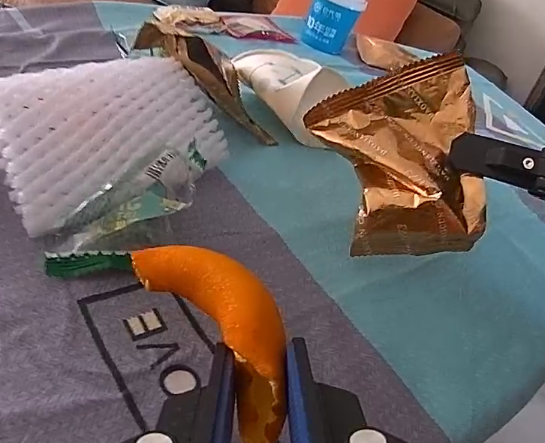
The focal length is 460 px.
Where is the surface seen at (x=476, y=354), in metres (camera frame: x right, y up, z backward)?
(0.109, -0.070, -0.222)

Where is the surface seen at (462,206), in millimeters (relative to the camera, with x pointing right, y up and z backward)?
(96, 8, -218)

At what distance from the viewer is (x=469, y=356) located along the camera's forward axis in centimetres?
21.9

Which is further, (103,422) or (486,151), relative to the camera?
(486,151)

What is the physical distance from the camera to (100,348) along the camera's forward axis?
0.145 meters

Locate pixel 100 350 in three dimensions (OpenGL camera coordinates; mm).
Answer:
(-58, -43, -144)

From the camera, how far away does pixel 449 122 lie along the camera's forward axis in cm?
22.3

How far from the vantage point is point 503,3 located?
1504 mm

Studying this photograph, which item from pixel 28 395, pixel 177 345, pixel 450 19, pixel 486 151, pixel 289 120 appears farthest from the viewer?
pixel 450 19

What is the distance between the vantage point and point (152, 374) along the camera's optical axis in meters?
0.144

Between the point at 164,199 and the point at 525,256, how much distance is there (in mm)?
273

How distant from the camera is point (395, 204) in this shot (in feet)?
0.721

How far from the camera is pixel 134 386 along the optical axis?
0.139 metres

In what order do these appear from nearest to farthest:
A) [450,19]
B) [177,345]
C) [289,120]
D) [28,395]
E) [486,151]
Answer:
[28,395], [177,345], [486,151], [289,120], [450,19]

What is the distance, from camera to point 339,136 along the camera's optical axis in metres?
0.230

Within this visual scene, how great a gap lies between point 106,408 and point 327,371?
0.093 m

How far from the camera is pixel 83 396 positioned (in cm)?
13.0

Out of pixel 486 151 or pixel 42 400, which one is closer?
pixel 42 400

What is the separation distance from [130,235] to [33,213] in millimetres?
42

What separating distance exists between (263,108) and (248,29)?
0.197 meters

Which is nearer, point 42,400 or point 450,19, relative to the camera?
point 42,400

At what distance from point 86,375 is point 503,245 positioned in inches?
11.72

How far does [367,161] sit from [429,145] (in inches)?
1.34
